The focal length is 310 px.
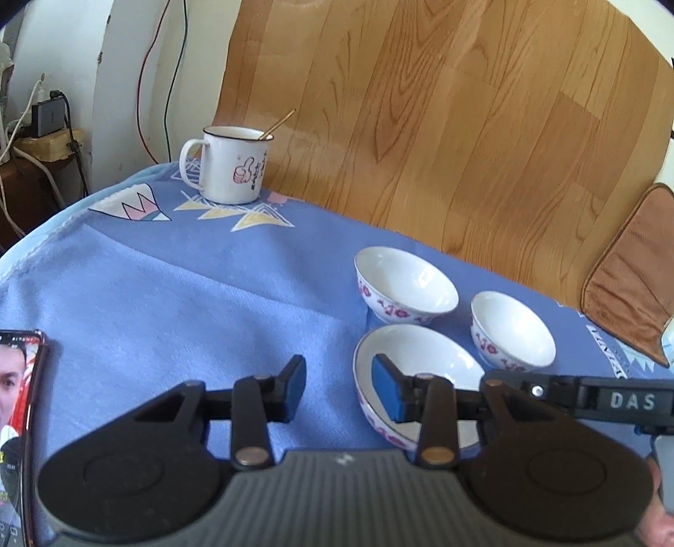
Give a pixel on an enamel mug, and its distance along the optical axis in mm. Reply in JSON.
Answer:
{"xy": [232, 168], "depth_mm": 328}

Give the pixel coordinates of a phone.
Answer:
(19, 421)

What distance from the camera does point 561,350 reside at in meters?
0.309

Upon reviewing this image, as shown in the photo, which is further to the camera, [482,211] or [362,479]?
[482,211]

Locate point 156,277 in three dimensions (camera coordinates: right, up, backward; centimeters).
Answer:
(-14.8, 0.8, -21.5)

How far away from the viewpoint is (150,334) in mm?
174

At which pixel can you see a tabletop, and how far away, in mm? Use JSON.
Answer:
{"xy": [190, 295], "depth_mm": 213}

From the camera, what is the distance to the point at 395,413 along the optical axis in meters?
0.100

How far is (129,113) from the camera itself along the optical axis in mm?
376

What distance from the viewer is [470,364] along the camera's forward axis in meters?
0.188

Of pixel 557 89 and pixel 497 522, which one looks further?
pixel 557 89

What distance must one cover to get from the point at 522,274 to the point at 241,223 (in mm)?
432

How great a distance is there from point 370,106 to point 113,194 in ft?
1.184

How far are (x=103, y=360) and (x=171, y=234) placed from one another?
155mm

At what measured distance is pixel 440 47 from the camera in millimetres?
329

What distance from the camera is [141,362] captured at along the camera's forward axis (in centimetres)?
15.6

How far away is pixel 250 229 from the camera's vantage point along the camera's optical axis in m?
0.308

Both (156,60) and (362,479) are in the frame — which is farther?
(156,60)

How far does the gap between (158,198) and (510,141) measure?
48.5 cm

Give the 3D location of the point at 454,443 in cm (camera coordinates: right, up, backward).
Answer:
(2.4, -3.4, -6.1)
